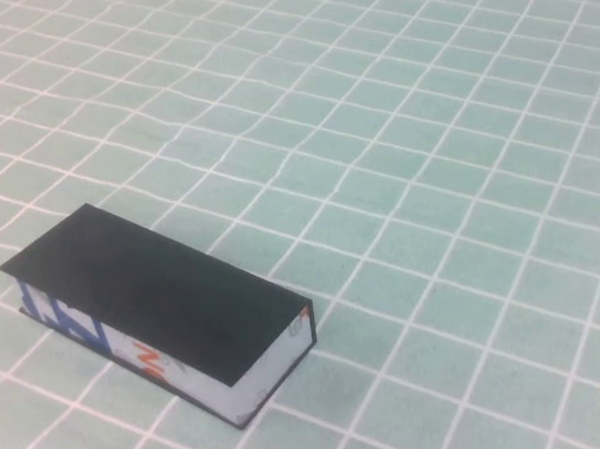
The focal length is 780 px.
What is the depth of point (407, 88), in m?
0.650
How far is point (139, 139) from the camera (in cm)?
60.4
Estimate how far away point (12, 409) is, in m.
0.423
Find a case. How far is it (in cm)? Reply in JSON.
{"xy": [159, 311], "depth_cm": 41.6}
